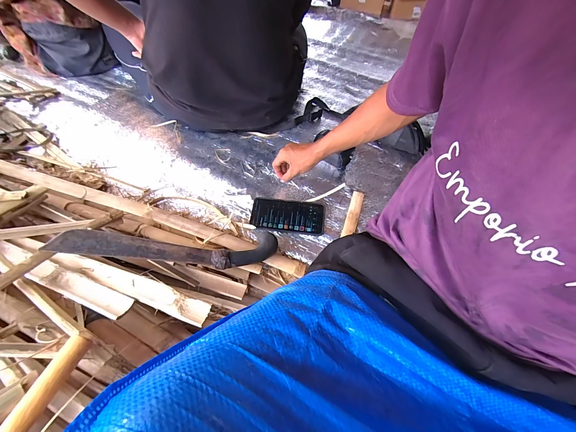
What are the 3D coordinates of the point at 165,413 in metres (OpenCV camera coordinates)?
(-0.083, 0.133, 0.168)

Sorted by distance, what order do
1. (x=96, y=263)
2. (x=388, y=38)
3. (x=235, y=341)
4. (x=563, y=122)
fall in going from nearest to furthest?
1. (x=563, y=122)
2. (x=235, y=341)
3. (x=96, y=263)
4. (x=388, y=38)

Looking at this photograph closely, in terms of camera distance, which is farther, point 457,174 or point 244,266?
point 244,266

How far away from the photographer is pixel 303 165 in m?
0.54

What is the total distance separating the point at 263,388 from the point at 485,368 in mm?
239

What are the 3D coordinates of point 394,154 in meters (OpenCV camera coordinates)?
(0.315, -0.182, 0.732)

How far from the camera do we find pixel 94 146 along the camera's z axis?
690 millimetres

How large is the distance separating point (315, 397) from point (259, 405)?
0.05 m

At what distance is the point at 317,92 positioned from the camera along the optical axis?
3.064ft

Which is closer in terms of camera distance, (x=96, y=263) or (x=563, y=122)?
(x=563, y=122)

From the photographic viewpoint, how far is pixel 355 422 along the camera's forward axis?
20.1cm

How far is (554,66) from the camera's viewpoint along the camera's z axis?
0.14 metres

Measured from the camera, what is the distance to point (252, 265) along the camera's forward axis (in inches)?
19.39

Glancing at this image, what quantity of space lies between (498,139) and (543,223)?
6.8 cm

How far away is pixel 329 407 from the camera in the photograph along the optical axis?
205 millimetres

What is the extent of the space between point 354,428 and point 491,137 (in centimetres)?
24.5

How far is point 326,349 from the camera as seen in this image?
253mm

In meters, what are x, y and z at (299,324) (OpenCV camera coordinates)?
(0.012, 0.114, 0.262)

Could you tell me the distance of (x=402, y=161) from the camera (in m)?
0.72

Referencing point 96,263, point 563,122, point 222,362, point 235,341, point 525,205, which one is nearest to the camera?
point 563,122

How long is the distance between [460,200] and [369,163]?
50.7 centimetres

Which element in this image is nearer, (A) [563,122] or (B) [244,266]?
(A) [563,122]

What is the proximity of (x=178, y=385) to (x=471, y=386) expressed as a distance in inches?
11.09
